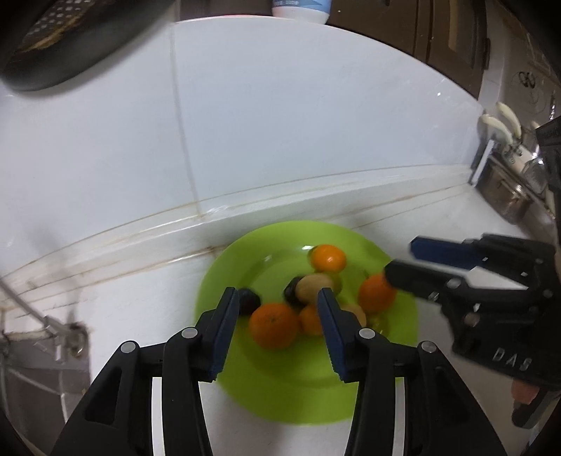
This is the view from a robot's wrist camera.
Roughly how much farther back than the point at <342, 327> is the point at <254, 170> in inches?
~5.4 inches
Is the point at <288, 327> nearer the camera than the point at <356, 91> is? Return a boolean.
true
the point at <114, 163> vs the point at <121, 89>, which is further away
the point at <114, 163>
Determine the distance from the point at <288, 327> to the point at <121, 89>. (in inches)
~9.3 inches
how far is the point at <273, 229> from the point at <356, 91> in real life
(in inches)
~7.5 inches
